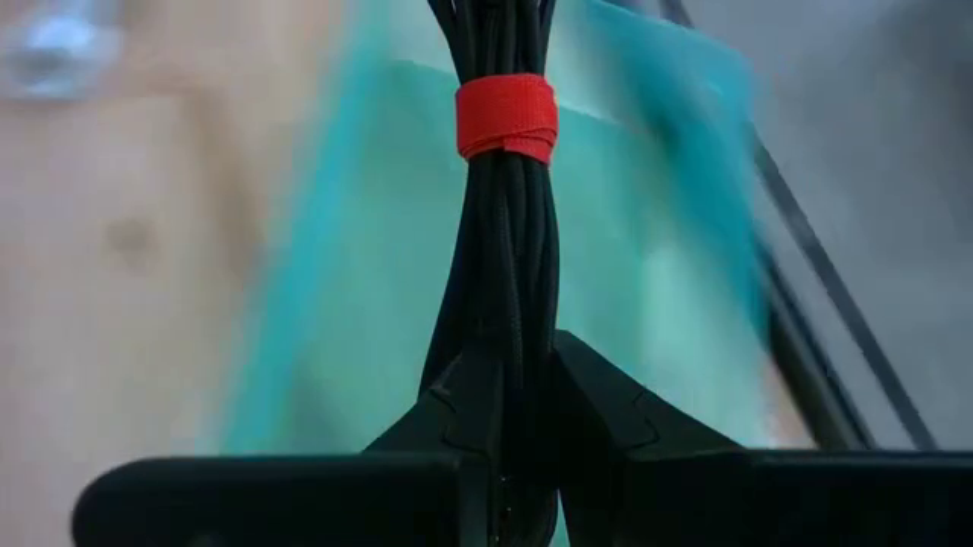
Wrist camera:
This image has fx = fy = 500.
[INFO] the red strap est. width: 0.020 m
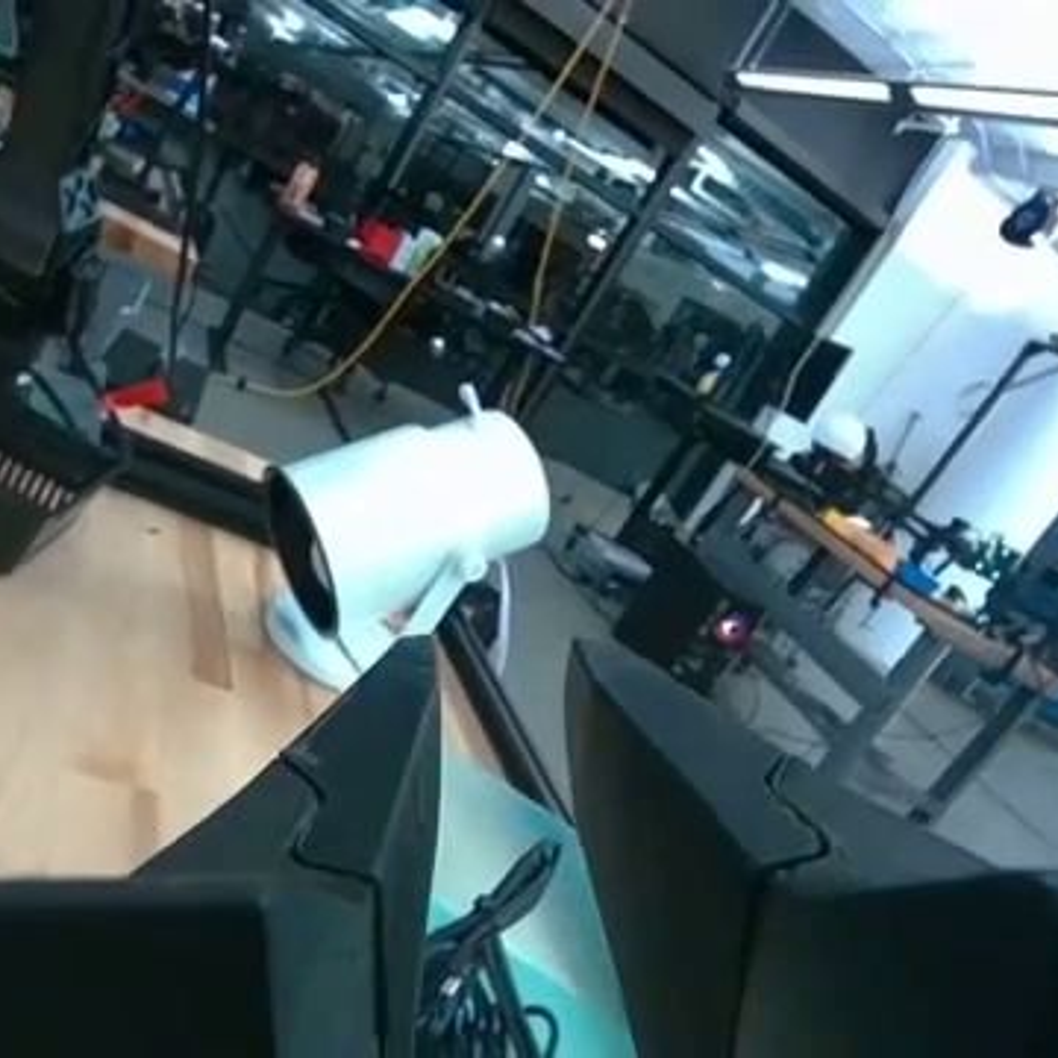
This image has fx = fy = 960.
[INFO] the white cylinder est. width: 0.114 m
